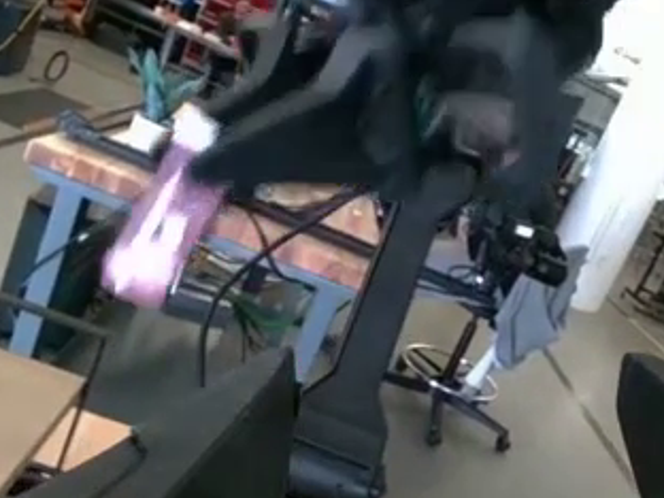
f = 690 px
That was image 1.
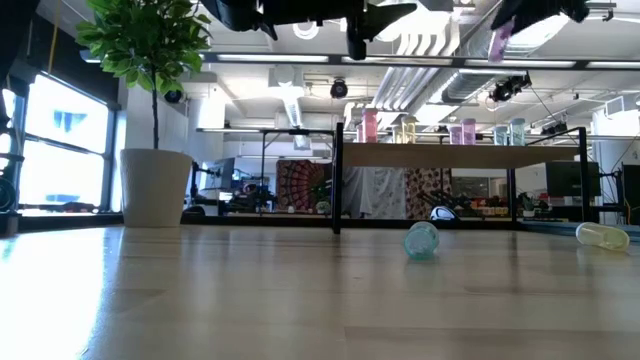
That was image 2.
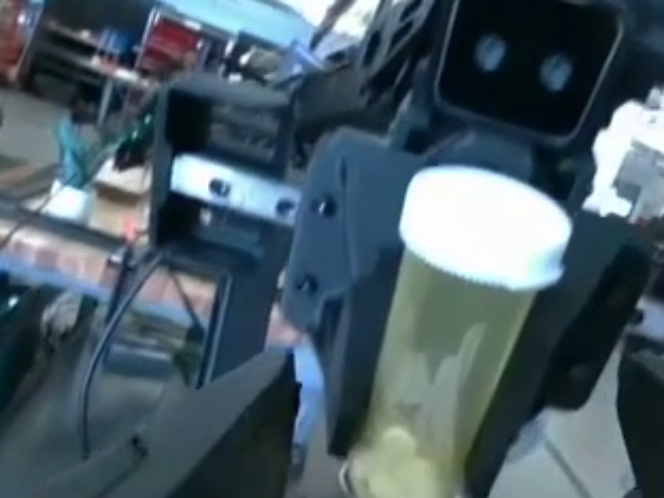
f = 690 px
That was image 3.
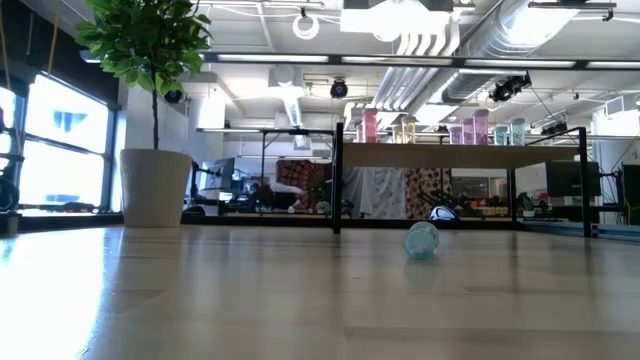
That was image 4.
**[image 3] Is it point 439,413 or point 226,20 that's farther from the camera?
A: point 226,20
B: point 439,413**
A

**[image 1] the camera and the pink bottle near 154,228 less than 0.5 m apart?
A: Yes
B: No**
A

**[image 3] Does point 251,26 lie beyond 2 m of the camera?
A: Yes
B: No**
A

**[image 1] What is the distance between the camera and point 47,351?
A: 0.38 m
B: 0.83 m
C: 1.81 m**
C

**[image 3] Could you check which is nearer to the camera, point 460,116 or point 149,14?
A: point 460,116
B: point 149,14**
A

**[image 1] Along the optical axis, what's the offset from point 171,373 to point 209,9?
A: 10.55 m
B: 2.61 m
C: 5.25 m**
B

